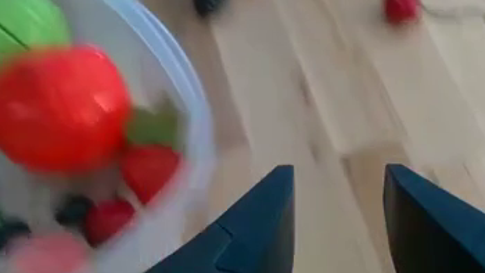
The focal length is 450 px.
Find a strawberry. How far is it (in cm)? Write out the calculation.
Position in the image: (150, 161)
Edge pixels: (129, 186), (168, 146)
Size in the image = √((168 − 129)² + (186 − 146)²) = 56 px
Physical size ≈ 2.2 cm
Distance = focal length × physical size ÷ size in the image = 450 × 2.2 ÷ 56 = 17.7 cm
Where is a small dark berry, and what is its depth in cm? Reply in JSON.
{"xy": [14, 229], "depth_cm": 18.3}
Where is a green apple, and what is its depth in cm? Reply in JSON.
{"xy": [9, 22], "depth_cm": 19.4}
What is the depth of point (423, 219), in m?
0.079
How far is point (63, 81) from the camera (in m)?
0.168
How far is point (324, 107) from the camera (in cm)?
25.0
